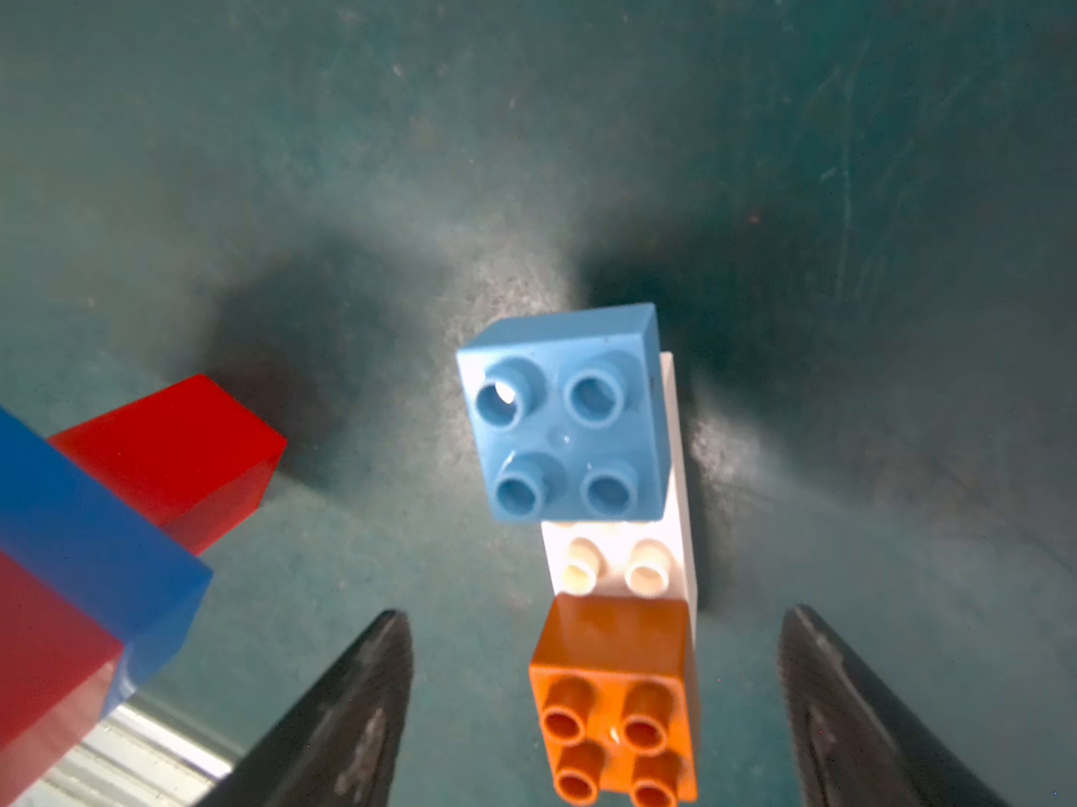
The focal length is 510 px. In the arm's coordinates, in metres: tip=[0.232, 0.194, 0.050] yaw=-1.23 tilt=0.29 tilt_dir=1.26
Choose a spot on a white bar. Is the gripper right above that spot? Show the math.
White bar: pixel (619, 566)
Where the gripper would land: (595, 586)
Error right in the image ≈ 0.004 m
Error up in the image ≈ 0.004 m
Image right, in the arm's axes = (cos(yaw), sin(yaw)) = (cos(-1.23), sin(-1.23)) = (0.334, -0.942)
Image up, in the arm's axes = (-sin(yaw), cos(yaw)) = (0.942, 0.334)
Move = error right × image right + error up × image up = 0.004 × (0.334, -0.942) + 0.004 × (0.942, 0.334) = (0.005, -0.002) m
Target = tip + move = (0.232, 0.194) + (0.005, -0.002) = (0.237, 0.192) m
Distance to move = √(0.005² + (-0.002)²) = 0.005 m
Lined up (within 0.02 m)? 0.005 < 0.02, so yes
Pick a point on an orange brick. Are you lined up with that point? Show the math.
Orange brick: pixel (617, 701)
Where the gripper would land: (595, 586)
Error right in the image ≈ 0.007 m
Error up in the image ≈ -0.013 m
Image right, in the arm's axes = (cos(yaw), sin(yaw)) = (cos(-1.23), sin(-1.23)) = (0.334, -0.942)
Image up, in the arm's axes = (-sin(yaw), cos(yaw)) = (0.942, 0.334)
Move = error right × image right + error up × image up = 0.007 × (0.334, -0.942) + (-0.013) × (0.942, 0.334) = (-0.010, -0.011) m
Target = tip + move = (0.232, 0.194) + (-0.010, -0.011) = (0.222, 0.183) m
Distance to move = √((-0.010)² + (-0.011)²) = 0.015 m
Lined up (within 0.02 m)? 0.015 < 0.02, so yes
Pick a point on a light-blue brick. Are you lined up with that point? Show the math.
Light-blue brick: pixel (570, 414)
Where the gripper would land: (595, 586)
Error right in the image ≈ -0.001 m
Error up in the image ≈ 0.044 m
Image right, in the arm's axes = (cos(yaw), sin(yaw)) = (cos(-1.23), sin(-1.23)) = (0.334, -0.942)
Image up, in the arm's axes = (-sin(yaw), cos(yaw)) = (0.942, 0.334)
Move = error right × image right + error up × image up = -0.001 × (0.334, -0.942) + 0.044 × (0.942, 0.334) = (0.041, 0.016) m
Target = tip + move = (0.232, 0.194) + (0.041, 0.016) = (0.273, 0.210) m
Distance to move = √(0.041² + 0.016²) = 0.044 m
Lined up (within 0.02 m)? 0.044 ≥ 0.02, so no
